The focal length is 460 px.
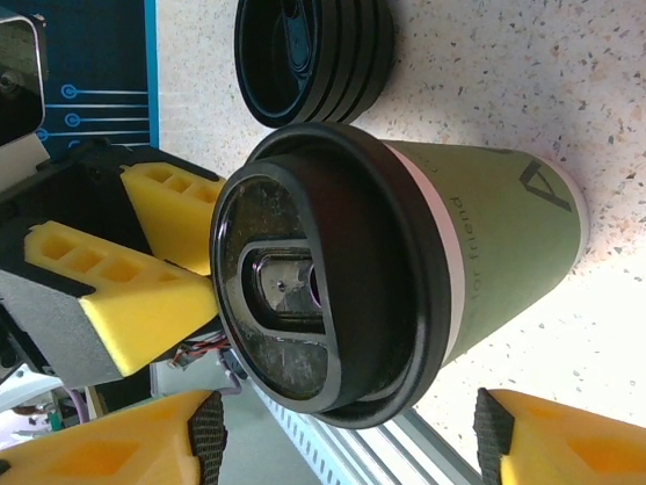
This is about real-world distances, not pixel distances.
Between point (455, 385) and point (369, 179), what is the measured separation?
18.0 cm

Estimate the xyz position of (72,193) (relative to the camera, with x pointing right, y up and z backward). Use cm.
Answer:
(-10.1, 2.0, -18.7)

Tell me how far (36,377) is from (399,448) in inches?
11.58

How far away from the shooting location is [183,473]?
75 mm

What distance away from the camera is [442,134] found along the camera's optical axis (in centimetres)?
22.6

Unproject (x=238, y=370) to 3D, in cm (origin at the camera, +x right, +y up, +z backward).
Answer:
(-9.3, -14.1, -50.2)

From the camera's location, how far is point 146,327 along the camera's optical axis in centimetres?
14.6

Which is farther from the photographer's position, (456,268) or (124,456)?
(456,268)

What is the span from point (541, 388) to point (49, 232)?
0.692 feet

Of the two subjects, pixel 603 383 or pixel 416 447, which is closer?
pixel 603 383

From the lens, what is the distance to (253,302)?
13.9 cm

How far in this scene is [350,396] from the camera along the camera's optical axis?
11.2 centimetres

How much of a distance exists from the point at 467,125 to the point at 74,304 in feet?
0.584

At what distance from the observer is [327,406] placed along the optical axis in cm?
11.4

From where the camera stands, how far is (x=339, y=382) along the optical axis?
10.5 centimetres

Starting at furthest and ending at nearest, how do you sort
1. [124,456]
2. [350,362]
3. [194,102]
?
[194,102] → [350,362] → [124,456]

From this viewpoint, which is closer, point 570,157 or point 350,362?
point 350,362

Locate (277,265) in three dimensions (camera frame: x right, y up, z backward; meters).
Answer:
(-0.013, -0.007, -0.131)

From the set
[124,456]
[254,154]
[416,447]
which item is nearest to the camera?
[124,456]

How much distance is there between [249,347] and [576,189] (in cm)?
13.7

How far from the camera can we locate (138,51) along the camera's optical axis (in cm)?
61.3

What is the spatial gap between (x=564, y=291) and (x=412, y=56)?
13.8 centimetres

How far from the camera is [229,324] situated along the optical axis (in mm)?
150
